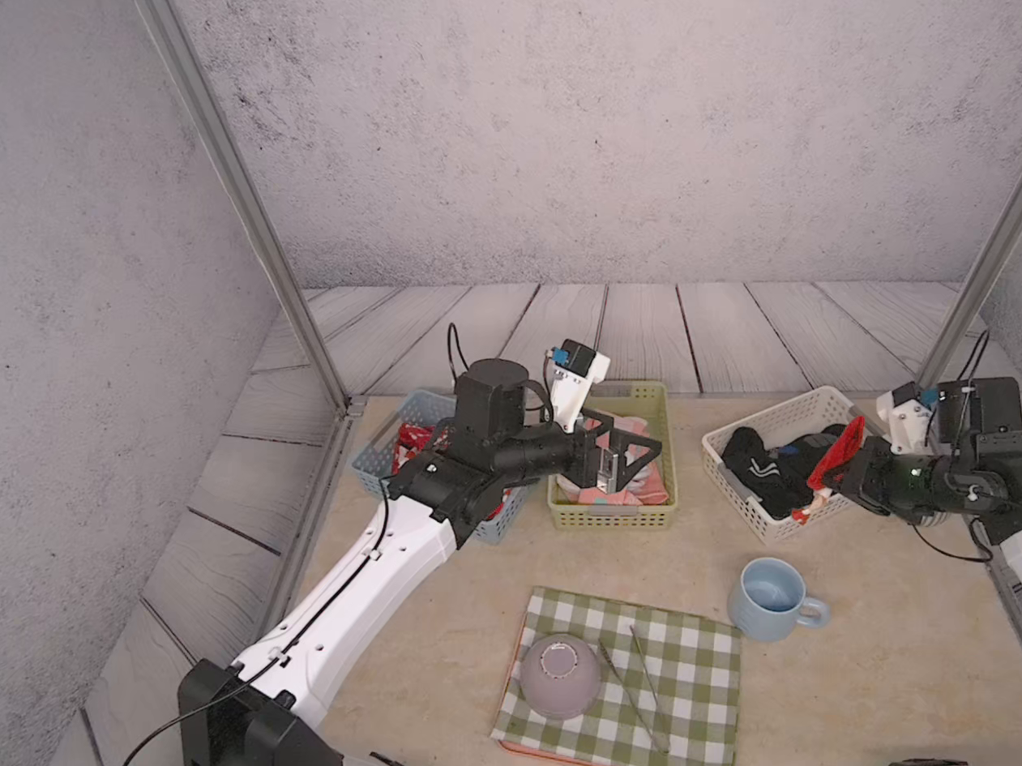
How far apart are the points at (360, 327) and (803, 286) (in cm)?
81.5
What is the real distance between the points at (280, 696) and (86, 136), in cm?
64.8
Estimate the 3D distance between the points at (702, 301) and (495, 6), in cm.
55.2
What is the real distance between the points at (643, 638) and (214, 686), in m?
0.605
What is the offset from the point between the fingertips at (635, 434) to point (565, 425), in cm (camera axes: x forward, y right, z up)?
-7.5, -7.8, 0.8
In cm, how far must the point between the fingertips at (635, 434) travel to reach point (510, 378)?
20.0
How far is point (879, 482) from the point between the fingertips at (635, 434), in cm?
26.6
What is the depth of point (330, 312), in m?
1.115
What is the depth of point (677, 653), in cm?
88.6
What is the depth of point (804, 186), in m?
0.950
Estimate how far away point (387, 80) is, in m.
0.838
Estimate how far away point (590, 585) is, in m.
0.973
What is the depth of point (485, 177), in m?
0.939
